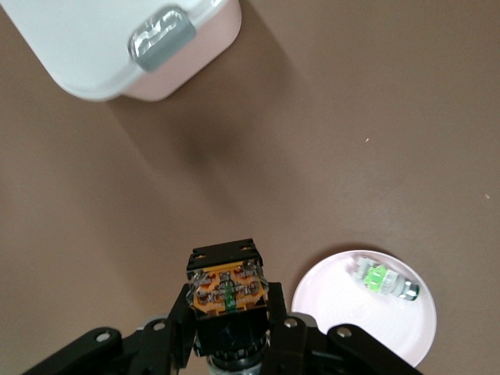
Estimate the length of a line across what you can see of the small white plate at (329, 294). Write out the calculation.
Actual span: about 17.6 cm
Edge pixels: (305, 275), (436, 323)
Span in pixels = sqrt((436 - 305)^2 + (323 - 275)^2) = 140 px
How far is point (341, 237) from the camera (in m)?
0.420
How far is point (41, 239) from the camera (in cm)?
50.3
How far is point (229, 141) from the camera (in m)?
0.440
